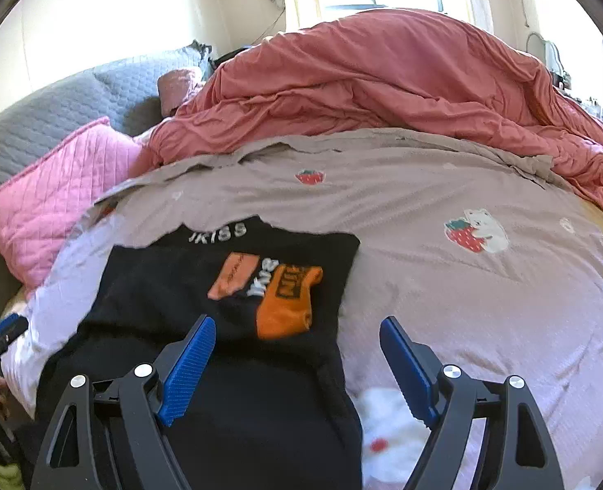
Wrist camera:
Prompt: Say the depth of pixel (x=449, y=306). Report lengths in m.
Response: The camera is 0.219 m from pixel (x=449, y=306).

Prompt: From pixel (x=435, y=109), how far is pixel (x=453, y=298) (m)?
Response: Roughly 0.453 m in a straight line.

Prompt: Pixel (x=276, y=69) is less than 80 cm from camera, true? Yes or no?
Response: Yes

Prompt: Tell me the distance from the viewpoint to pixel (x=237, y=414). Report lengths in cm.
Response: It's 15.9 cm away.

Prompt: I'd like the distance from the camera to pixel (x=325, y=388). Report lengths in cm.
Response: Close to 17.5 cm.

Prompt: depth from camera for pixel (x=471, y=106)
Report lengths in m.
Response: 0.437 m from the camera.

